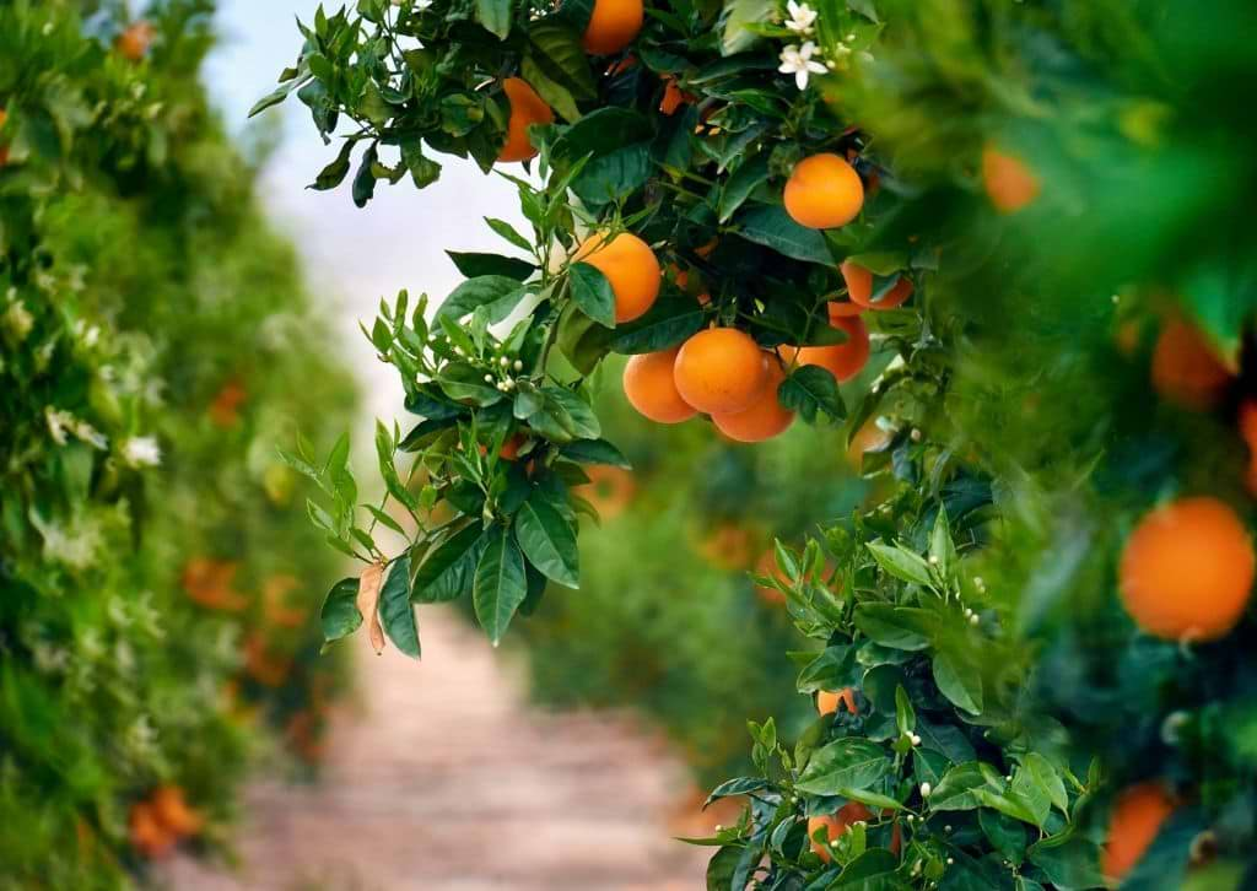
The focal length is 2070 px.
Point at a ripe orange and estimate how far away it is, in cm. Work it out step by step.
Pixel: (1134, 827)
Opposite edges: (1107, 878), (1156, 783)
Apparent span = sqrt((1156 - 1107)^2 + (878 - 783)^2) = 107 px
Real span: about 6.3 cm
Distance from the camera = focal length * real span / apparent span = 2070 * 6.3 / 107 = 121.9 cm
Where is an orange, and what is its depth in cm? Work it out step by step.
Pixel: (721, 371)
Opposite edges: (675, 376), (767, 366)
Apparent span = sqrt((767 - 675)^2 + (376 - 366)^2) = 93 px
Real span: about 7.5 cm
Distance from the camera = focal length * real span / apparent span = 2070 * 7.5 / 93 = 166.9 cm
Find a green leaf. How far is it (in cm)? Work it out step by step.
Pixel: (500, 583)
Opposite edges: (494, 644), (505, 527)
Apparent span = sqrt((505 - 494)^2 + (644 - 527)^2) = 118 px
Real span: about 9.2 cm
Distance from the camera = focal length * real span / apparent span = 2070 * 9.2 / 118 = 161.4 cm
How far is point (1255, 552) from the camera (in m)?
1.188
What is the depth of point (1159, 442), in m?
1.212
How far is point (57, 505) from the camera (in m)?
2.221
